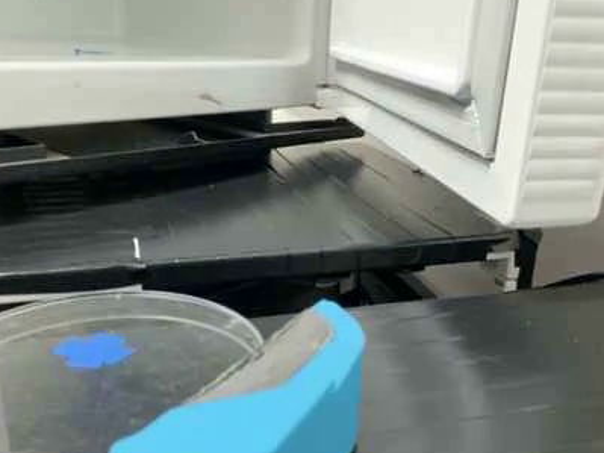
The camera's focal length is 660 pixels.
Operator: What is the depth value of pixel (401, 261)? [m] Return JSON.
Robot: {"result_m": 0.323}
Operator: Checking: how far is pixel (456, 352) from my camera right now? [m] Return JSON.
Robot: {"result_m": 0.213}
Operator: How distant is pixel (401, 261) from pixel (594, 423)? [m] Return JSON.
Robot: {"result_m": 0.152}
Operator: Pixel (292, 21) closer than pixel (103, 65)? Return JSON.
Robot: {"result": false}
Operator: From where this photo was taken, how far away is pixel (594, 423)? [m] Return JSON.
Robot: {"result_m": 0.178}
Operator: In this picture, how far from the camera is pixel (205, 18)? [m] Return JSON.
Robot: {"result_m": 0.599}
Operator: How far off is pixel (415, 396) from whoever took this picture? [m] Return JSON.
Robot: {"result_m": 0.189}
